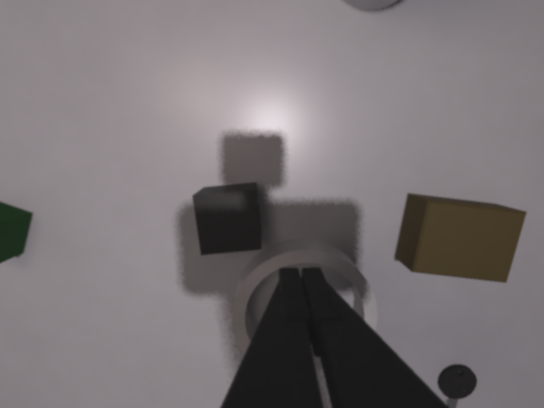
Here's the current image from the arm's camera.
1. Looking at this photo, what's the depth of the spot at (321, 35)?
(A) 0.37 metres (B) 0.19 metres (C) 0.10 metres
(B) 0.19 metres
2. Looking at this photo, what's the depth of the key at (456, 383)?
(A) 0.24 metres (B) 0.90 metres (C) 0.46 metres
(A) 0.24 metres
3. Looking at this photo, what's the depth of the cube at (228, 219)?
(A) 0.18 metres (B) 0.72 metres (C) 1.44 metres (D) 0.36 metres
(A) 0.18 metres
4. Looking at this photo, what's the depth of the block at (458, 237)?
(A) 0.40 metres (B) 0.19 metres
(B) 0.19 metres
5. Looking at this photo, what's the depth of the spot at (5, 40)?
(A) 1.13 metres (B) 0.62 metres (C) 0.34 metres (D) 0.19 metres
(D) 0.19 metres
